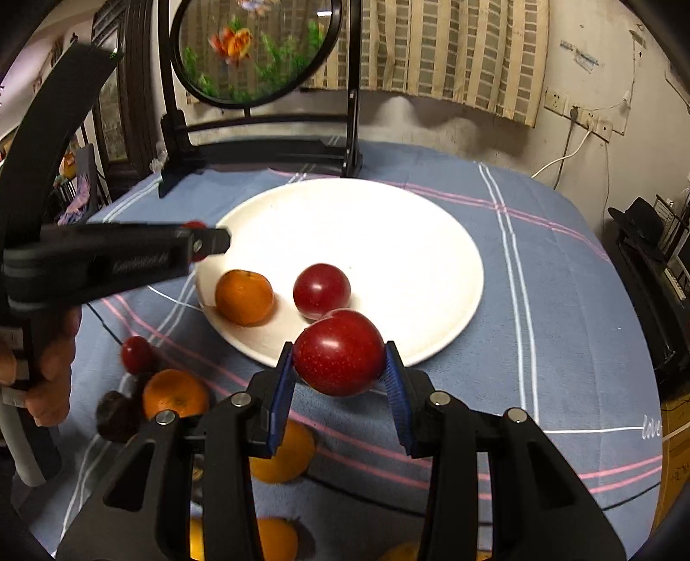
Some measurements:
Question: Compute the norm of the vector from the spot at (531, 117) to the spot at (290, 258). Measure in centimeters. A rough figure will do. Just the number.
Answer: 85

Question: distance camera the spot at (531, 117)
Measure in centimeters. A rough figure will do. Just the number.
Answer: 54

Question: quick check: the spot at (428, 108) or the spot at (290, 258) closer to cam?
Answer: spot at (290, 258)

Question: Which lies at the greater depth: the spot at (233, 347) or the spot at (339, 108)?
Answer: spot at (339, 108)

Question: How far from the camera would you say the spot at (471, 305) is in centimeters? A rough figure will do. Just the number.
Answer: 18

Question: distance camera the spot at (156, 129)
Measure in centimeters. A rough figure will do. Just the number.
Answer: 107

